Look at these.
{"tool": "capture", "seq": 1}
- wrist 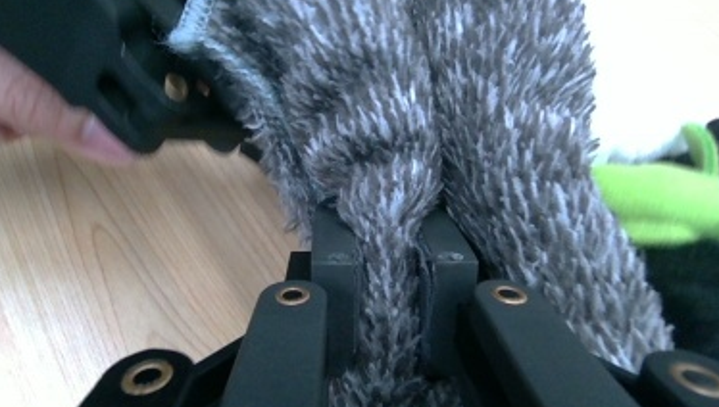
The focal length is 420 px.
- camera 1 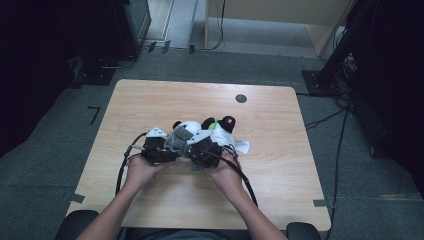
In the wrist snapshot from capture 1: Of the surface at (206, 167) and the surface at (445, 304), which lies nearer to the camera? The surface at (445, 304).
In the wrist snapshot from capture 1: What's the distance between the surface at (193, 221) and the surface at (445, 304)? 14.5 centimeters.
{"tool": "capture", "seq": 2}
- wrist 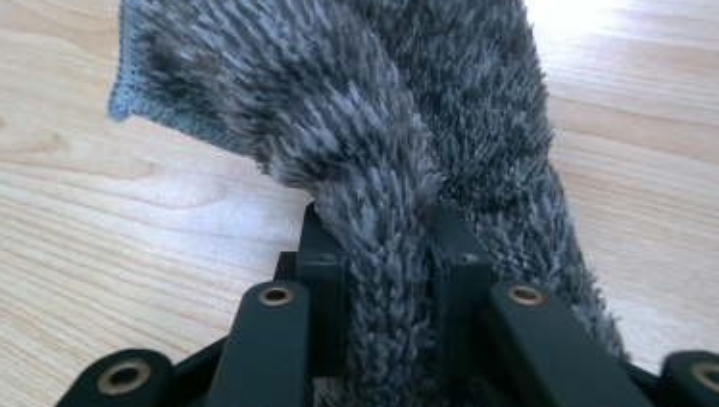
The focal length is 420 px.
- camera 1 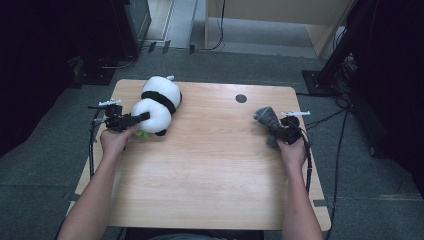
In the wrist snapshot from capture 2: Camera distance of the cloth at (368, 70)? 8.2 centimeters.
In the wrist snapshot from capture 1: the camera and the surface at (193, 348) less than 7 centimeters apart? Nope.
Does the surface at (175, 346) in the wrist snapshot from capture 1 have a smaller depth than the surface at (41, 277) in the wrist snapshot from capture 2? Nope.
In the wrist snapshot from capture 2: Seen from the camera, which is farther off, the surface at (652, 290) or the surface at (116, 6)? The surface at (116, 6).
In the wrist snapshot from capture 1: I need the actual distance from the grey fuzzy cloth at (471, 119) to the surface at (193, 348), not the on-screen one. 14.3 centimeters.
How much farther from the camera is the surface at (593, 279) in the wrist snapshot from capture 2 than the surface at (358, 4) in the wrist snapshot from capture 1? 3.9 centimeters.
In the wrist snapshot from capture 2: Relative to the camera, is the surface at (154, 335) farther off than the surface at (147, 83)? Yep.
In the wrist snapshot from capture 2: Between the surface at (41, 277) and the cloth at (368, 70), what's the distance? 14.2 centimeters.
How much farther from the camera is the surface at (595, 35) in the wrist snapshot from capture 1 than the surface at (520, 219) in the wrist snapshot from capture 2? 15.2 centimeters.
